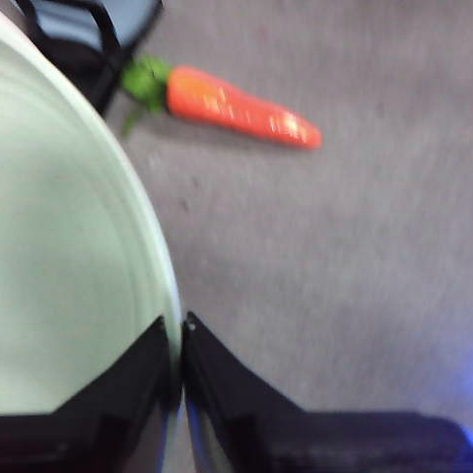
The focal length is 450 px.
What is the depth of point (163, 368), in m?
0.106
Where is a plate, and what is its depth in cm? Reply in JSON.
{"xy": [15, 266], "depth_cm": 17.0}
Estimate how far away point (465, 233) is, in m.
0.346
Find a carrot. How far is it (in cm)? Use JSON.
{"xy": [194, 96], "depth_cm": 40.1}
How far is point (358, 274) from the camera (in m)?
0.355
